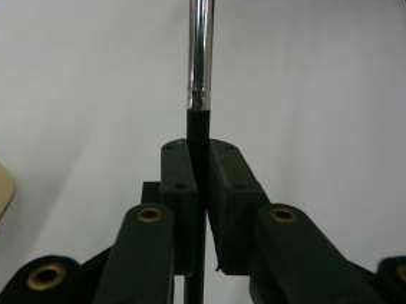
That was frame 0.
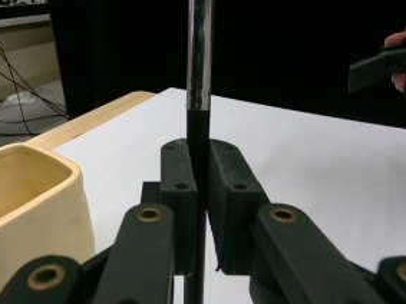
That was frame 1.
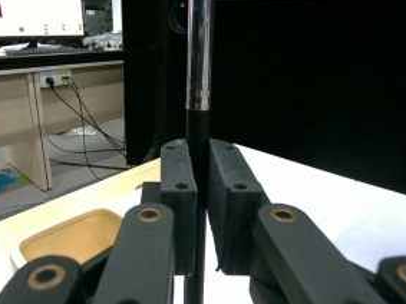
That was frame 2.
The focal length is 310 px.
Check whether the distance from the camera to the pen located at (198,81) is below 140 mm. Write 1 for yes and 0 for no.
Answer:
1
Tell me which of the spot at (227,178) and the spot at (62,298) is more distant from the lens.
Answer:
the spot at (227,178)
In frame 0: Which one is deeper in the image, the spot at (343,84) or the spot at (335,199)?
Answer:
the spot at (343,84)
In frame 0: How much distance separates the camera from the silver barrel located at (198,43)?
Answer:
~94 mm
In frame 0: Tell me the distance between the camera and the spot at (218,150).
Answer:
~100 mm
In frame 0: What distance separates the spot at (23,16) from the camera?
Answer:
~367 mm
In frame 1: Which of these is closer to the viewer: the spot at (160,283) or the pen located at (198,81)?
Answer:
the spot at (160,283)
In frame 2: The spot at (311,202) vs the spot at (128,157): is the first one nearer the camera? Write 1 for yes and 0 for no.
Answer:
1
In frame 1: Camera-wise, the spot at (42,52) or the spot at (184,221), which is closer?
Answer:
the spot at (184,221)
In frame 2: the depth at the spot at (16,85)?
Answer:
~1366 mm
